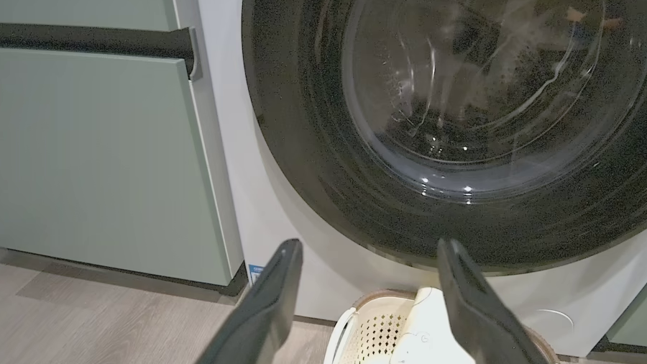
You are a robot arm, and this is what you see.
(1) For this image, is the camera closer to the surface at column 199, row 58 or not, when compared with the surface at column 154, row 246?
Solution: yes
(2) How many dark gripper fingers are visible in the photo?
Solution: Two
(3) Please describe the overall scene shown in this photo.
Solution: A white front-loading washing machine with a large, dark-rimmed round door stands beside a pale green cabinet on a light wood-look floor. A cream-coloured basket containing a white item sits in front of the machine. Part of a dark gripper extends into view from the bottom of the photo.
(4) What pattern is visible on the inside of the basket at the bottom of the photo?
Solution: Rows of small round holes
